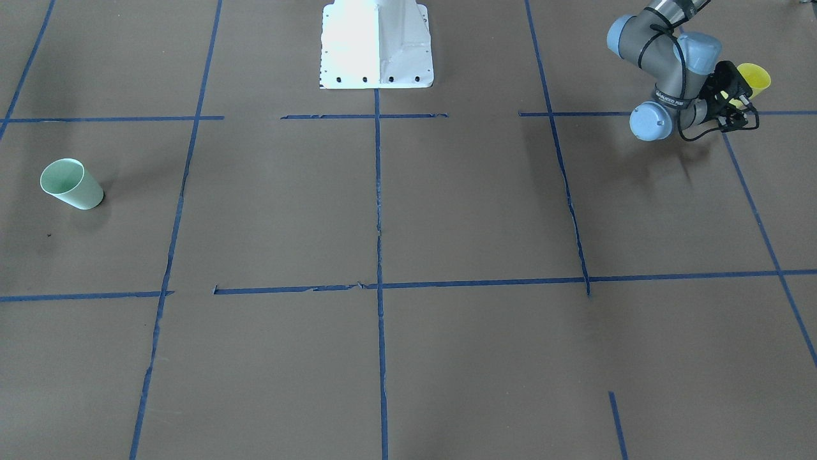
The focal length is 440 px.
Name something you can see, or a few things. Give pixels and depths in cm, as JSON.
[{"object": "white pedestal column", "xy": [367, 45], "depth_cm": 99.5}, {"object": "green cup", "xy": [67, 179], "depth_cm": 85.3}]
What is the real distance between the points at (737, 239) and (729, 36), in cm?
60.4
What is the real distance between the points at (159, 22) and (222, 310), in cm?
76.6
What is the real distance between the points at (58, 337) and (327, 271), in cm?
47.8
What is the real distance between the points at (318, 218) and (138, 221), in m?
0.354
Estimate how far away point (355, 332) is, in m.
0.797
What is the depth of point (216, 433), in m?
0.722
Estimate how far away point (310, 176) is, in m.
0.925
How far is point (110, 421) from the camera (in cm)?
72.2
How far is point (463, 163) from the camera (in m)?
0.956
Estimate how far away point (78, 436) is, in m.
0.714
